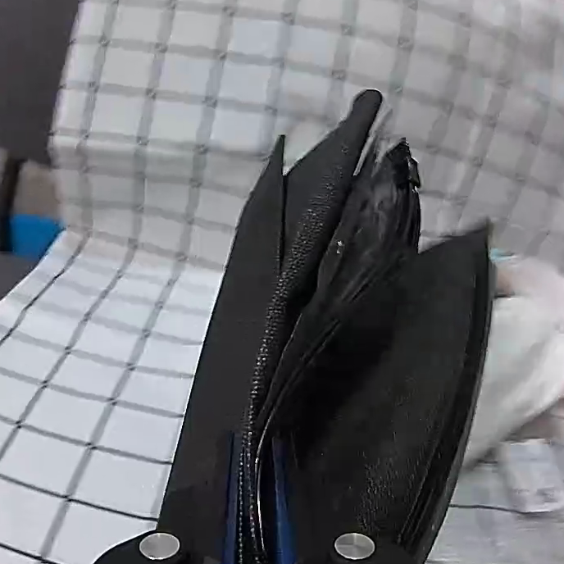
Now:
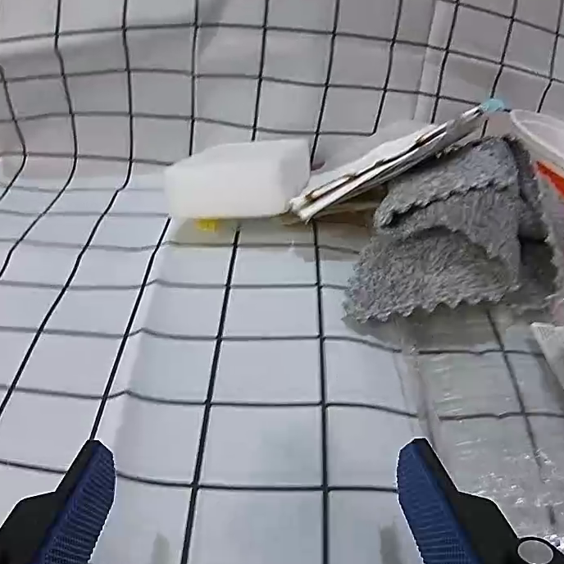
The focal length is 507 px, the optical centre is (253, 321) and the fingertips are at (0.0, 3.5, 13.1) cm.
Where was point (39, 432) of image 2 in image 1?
[119, 485]
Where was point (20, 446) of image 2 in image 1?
[103, 494]
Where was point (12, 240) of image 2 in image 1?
[80, 314]
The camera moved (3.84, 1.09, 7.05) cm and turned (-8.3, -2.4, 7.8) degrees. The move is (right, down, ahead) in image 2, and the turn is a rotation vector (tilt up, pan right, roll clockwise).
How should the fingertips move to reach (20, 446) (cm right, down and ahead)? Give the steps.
In image 1: (103, 494)
Lens distortion: too large to triangulate
Estimated depth ≈ 19.0 cm
Right of the camera ≈ -9.6 cm
Down from the camera ≈ 5.2 cm
Offset = (right, down, depth) - fingertips = (-9.6, 5.2, 19.0) - (0.0, 3.5, 13.1) = (-9.6, 1.7, 5.9) cm
Would closing now pinch that exact spot? no
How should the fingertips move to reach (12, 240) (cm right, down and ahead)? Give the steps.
In image 1: (80, 314)
Lens distortion: too large to triangulate
Estimated depth ≈ 30.3 cm
Right of the camera ≈ -15.8 cm
Down from the camera ≈ -5.3 cm
Offset = (right, down, depth) - fingertips = (-15.8, -5.3, 30.3) - (0.0, 3.5, 13.1) = (-15.8, -8.8, 17.2) cm
Would closing now pinch that exact spot? no
